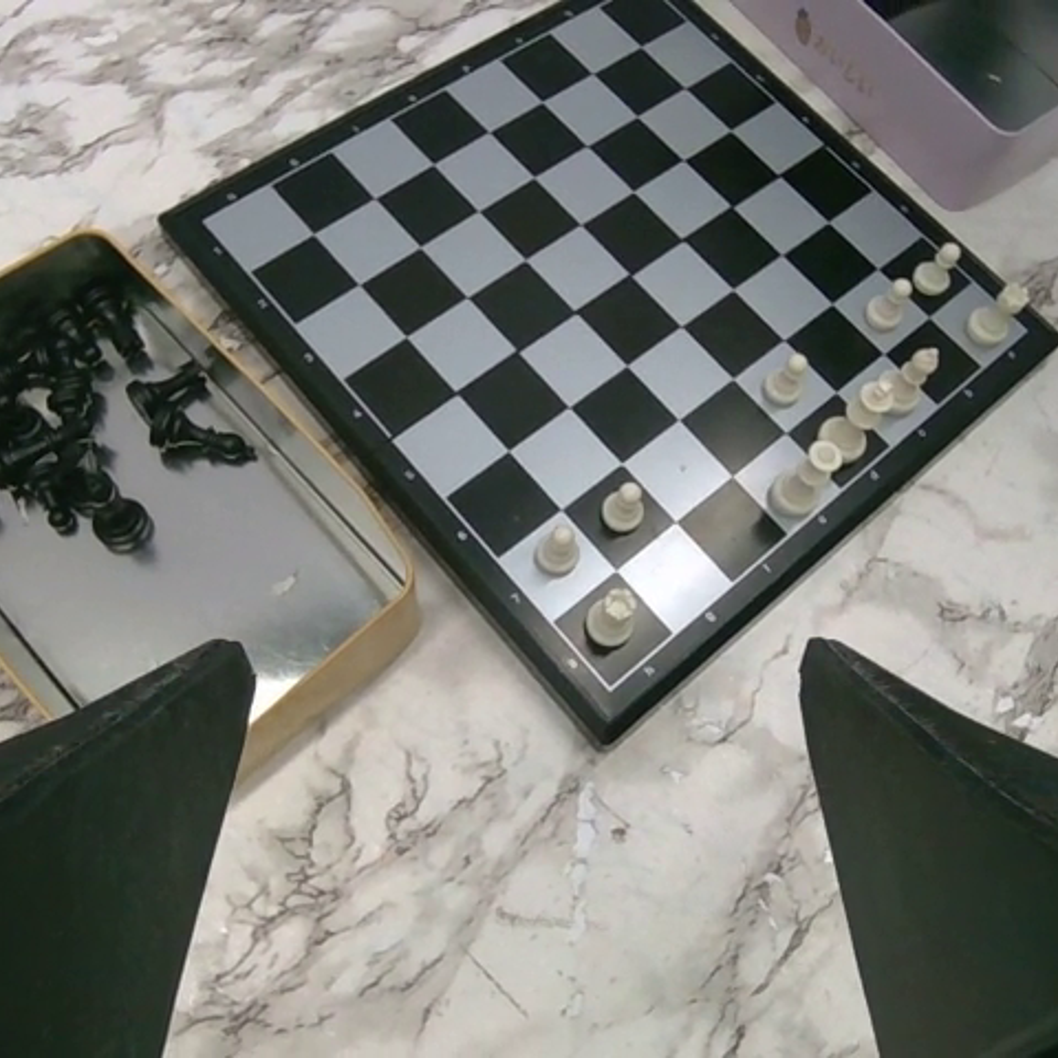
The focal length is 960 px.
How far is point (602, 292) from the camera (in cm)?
40.5
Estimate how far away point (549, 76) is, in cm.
44.5
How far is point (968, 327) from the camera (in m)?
0.418
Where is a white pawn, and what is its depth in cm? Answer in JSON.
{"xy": [990, 318], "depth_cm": 41.7}
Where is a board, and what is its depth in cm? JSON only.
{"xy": [530, 263], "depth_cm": 40.6}
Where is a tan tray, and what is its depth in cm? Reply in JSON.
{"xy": [270, 567], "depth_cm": 36.0}
